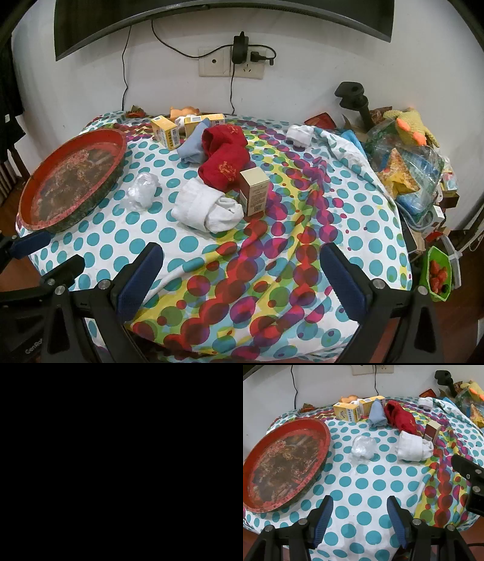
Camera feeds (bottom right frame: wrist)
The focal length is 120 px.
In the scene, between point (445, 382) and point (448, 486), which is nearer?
point (448, 486)

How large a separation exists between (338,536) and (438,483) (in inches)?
8.23

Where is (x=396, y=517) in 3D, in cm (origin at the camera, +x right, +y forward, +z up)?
(2.6, 8.7, -4.3)

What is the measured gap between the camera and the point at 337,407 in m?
0.359

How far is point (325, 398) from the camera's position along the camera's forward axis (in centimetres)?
47.2

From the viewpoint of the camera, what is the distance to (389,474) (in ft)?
0.782

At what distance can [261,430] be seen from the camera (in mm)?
531

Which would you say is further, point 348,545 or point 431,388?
point 431,388

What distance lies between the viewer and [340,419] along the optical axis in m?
0.390

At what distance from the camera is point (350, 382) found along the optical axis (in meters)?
0.429

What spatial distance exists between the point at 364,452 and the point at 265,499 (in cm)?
26.9

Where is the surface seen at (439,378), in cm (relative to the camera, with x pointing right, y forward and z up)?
(33.4, 35.5, 36.6)

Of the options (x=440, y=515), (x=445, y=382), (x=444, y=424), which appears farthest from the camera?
(x=445, y=382)

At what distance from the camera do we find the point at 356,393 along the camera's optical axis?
1.555ft

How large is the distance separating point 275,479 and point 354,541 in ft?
0.815

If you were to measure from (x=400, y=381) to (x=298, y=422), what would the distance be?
1.478ft

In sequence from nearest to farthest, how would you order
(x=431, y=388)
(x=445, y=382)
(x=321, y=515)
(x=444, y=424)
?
(x=321, y=515) < (x=444, y=424) < (x=445, y=382) < (x=431, y=388)

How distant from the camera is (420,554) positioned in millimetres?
45

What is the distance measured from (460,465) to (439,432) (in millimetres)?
257

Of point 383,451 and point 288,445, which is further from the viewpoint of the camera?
point 288,445

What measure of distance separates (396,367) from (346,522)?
557 mm

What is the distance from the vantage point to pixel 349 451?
0.289 metres

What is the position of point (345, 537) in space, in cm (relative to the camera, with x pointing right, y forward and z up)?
(-2.9, 16.9, -11.9)
